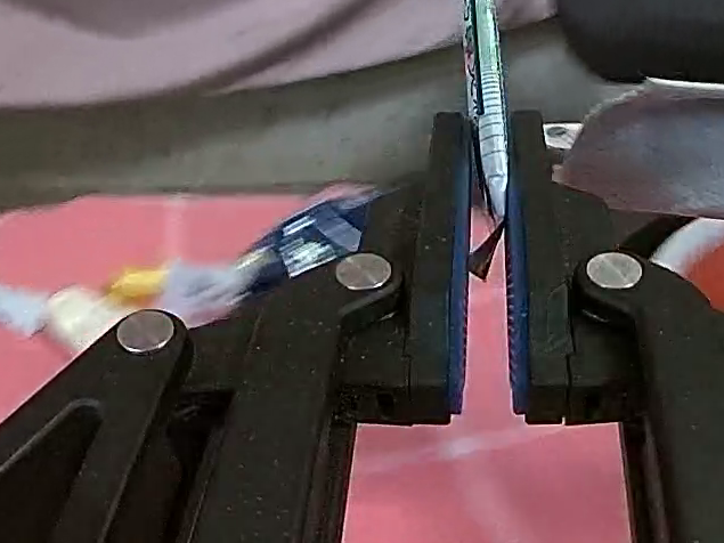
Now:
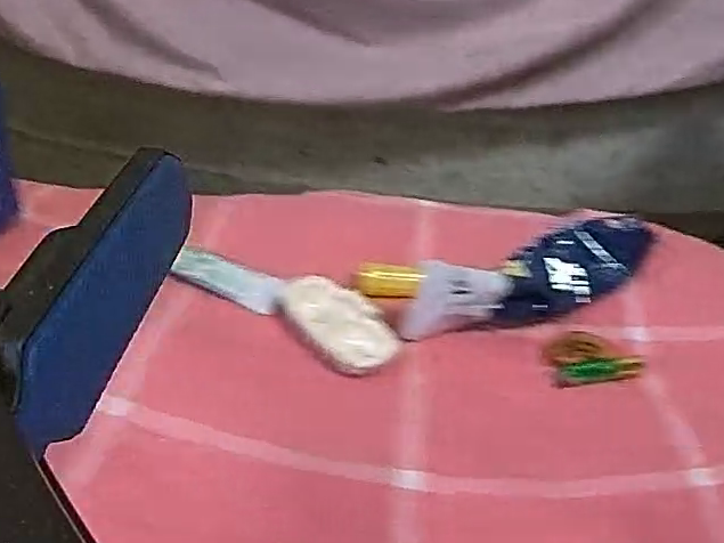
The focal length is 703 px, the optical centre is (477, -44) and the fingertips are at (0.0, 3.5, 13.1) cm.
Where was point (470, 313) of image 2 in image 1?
[217, 307]
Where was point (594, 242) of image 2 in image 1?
[337, 219]
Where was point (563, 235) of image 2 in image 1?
[305, 216]
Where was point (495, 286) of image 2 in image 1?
[239, 278]
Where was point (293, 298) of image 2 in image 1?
[56, 313]
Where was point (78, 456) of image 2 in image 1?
out of view
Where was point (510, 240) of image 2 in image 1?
[255, 226]
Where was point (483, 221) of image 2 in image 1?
[229, 210]
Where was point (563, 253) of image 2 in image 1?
[302, 236]
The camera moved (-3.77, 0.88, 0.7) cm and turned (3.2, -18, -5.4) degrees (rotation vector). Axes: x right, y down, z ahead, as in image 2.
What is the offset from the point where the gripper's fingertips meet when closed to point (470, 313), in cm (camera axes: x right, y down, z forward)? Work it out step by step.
Same point in image 1: (217, 307)
Lens distortion: too large to triangulate
Depth ≈ 26.7 cm
Right of the camera ≈ -0.3 cm
Down from the camera ≈ 14.9 cm
From the fingertips = (right, down, depth) - fingertips = (-0.3, 14.9, 26.7) - (0.0, 3.5, 13.1) = (-0.3, 11.4, 13.6) cm
Is that point where the fingertips would close? no
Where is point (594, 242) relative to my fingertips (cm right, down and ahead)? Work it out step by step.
Same point in image 1: (337, 219)
Lens distortion: too large to triangulate
Depth ≈ 32.4 cm
Right of the camera ≈ 5.8 cm
Down from the camera ≈ 14.2 cm
From the fingertips = (right, down, depth) - fingertips = (5.8, 14.2, 32.4) - (0.0, 3.5, 13.1) = (5.8, 10.7, 19.3) cm
Is that point where the fingertips would close? no
